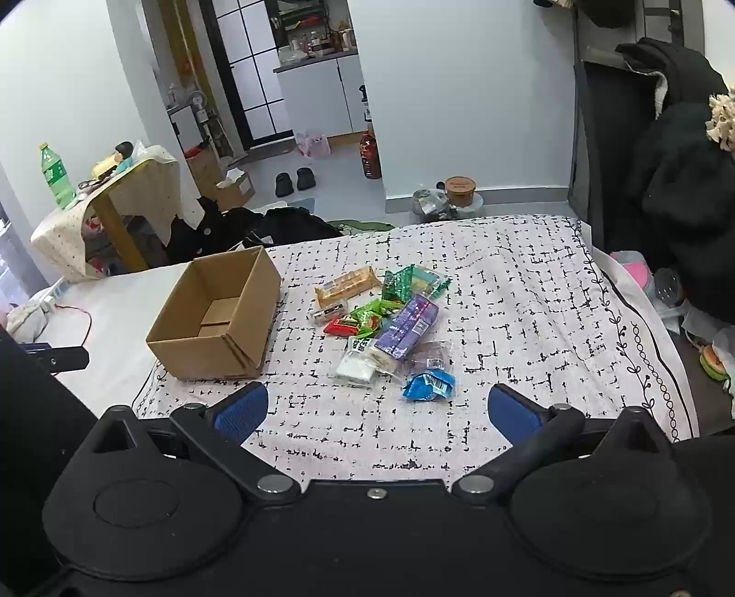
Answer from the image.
[request] Where along the depth axis is pixel (386, 340), counting from the camera? [cm] Digits only.
[reply] 41.2
[request] Is pixel (613, 95) out past 19 centimeters from the camera? (Y/N)
[reply] Y
[request] What's the z-distance of pixel (230, 214) from the camera? [cm] Digits only.
[reply] 161.9
[request] In this picture, how far from the camera is pixel (345, 59)? [cm] Digits only.
[reply] 203.8
